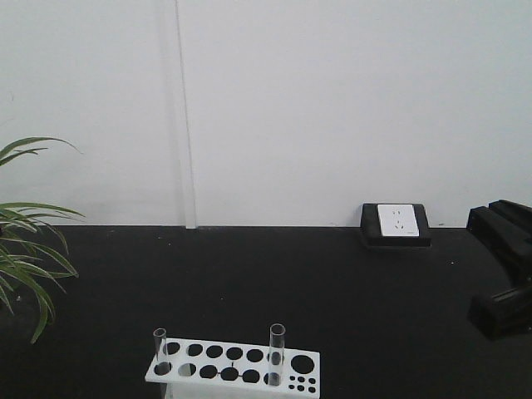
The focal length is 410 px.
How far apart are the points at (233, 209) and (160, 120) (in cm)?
27.9
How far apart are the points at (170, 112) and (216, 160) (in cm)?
15.3
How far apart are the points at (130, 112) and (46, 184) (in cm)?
30.1
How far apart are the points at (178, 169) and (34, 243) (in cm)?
34.3
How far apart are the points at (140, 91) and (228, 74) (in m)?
0.20
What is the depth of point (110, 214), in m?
1.05
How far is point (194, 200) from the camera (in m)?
1.02
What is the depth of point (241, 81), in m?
0.90
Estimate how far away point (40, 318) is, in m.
0.75
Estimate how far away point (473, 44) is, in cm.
86.9
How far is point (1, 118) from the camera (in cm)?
94.3
